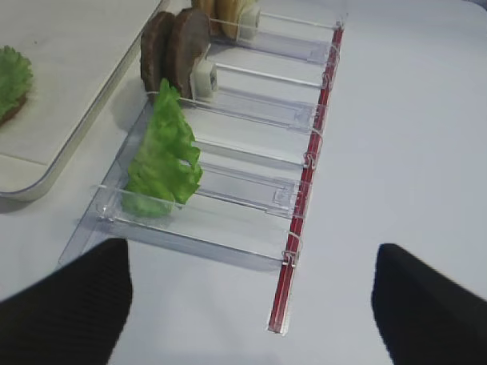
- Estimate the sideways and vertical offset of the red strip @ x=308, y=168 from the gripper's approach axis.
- Right by 2.1 inches, down by 2.5 inches.
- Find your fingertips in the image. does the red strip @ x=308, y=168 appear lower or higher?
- Higher.
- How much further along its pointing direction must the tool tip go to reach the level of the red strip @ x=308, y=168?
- ~10.3 inches.
